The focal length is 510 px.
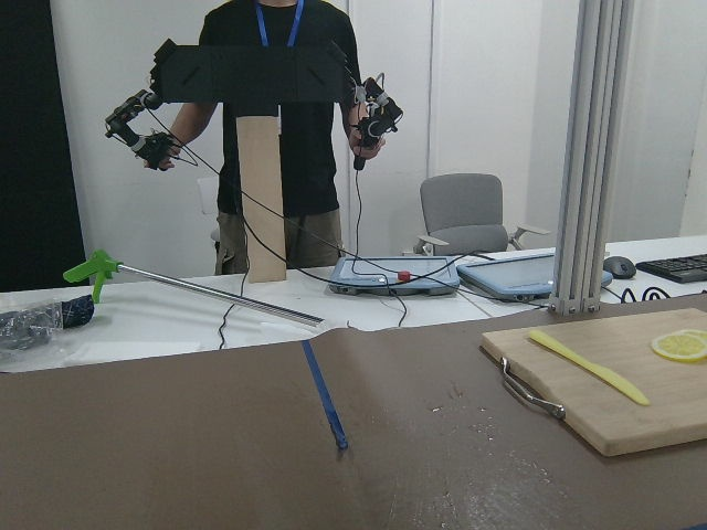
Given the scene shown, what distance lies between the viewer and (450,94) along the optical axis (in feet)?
8.724

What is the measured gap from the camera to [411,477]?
1.378 feet

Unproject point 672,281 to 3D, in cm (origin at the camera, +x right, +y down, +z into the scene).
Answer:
(76.1, 3.1, 122.6)

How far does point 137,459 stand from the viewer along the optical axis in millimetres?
449

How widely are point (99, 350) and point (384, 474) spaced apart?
653 millimetres

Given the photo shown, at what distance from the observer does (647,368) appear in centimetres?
55.4

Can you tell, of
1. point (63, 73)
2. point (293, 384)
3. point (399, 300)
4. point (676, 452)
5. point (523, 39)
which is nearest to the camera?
point (676, 452)

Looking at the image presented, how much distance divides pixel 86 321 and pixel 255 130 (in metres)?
0.547

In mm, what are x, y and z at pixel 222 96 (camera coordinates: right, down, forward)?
(-293, -383, 1147)

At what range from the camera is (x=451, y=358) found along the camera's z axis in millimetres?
622

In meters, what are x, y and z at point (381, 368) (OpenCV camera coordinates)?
(0.032, 0.117, 0.601)

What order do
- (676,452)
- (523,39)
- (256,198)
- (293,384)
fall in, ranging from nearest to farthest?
(676,452) → (293,384) → (256,198) → (523,39)

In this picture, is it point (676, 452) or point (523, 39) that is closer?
point (676, 452)

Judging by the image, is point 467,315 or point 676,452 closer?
point 676,452

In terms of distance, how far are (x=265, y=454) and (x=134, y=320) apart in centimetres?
69.8

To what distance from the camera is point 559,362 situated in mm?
571

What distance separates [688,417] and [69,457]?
555 mm

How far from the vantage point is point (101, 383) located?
0.580m

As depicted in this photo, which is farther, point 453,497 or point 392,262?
point 392,262

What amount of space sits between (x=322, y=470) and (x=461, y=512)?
0.117 metres

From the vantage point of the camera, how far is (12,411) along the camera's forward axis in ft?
1.731

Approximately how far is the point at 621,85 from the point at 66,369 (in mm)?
777

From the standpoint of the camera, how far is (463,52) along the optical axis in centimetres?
262.3
